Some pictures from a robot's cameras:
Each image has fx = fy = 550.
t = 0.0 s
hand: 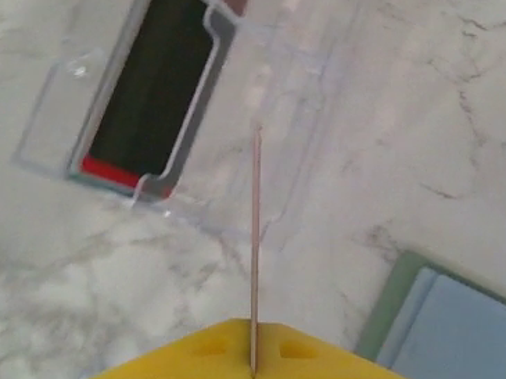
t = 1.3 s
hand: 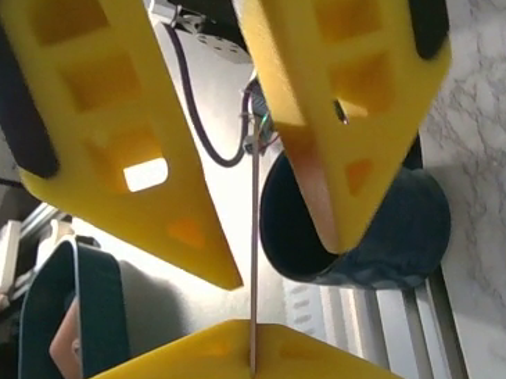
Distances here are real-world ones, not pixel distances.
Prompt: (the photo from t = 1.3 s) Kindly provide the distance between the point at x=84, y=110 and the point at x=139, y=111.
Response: Approx. 0.9 cm.

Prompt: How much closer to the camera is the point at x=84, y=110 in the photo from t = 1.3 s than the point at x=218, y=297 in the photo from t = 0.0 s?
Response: 21.4 cm.

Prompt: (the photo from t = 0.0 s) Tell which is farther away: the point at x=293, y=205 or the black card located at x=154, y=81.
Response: The point at x=293, y=205.

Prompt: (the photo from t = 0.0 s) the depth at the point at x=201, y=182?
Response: Approx. 30.7 cm.

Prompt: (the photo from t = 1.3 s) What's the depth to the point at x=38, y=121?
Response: Approx. 8.1 cm.

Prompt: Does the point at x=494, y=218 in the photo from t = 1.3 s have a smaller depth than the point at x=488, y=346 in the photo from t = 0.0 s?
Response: No.

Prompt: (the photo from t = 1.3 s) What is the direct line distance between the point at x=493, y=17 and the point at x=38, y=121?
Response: Approx. 33.3 cm.

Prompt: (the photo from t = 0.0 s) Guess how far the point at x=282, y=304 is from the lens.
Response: Approx. 29.0 cm.

